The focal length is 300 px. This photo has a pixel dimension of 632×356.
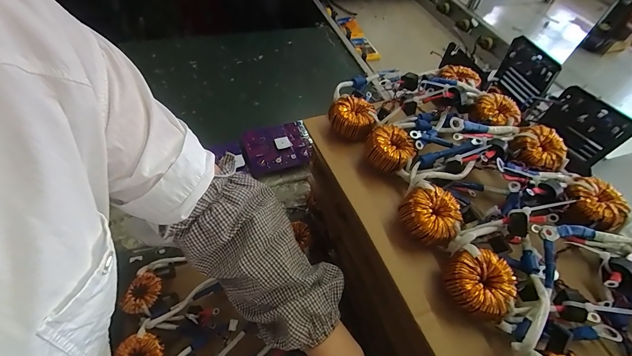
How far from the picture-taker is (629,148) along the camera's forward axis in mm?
724

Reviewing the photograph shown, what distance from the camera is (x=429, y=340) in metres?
0.279

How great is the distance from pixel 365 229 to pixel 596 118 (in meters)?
0.632

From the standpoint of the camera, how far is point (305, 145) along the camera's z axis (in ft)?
2.211

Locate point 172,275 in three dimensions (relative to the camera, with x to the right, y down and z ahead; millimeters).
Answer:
(-224, 153, 468)

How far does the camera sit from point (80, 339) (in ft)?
0.710

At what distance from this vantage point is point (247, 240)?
0.313 m

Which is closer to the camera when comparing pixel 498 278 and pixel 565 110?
pixel 498 278

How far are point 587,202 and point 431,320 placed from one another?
0.753 feet

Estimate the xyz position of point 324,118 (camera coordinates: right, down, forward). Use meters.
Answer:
(0.012, -0.087, 0.437)

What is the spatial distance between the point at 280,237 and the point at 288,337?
0.099 meters

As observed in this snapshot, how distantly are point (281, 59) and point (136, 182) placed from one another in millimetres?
798

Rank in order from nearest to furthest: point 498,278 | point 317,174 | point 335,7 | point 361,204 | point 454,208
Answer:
point 498,278
point 454,208
point 361,204
point 317,174
point 335,7

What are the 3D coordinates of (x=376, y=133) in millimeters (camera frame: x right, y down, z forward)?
(75, -55, 371)

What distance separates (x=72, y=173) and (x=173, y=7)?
2.201 metres

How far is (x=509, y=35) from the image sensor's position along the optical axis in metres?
1.269

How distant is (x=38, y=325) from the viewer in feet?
0.587

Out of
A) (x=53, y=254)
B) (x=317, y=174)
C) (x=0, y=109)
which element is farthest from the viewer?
(x=317, y=174)

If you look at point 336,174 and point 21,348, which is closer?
point 21,348

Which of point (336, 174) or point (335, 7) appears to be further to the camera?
point (335, 7)

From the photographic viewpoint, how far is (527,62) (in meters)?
0.756

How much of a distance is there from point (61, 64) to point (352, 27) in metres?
1.208

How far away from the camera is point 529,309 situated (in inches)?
11.01
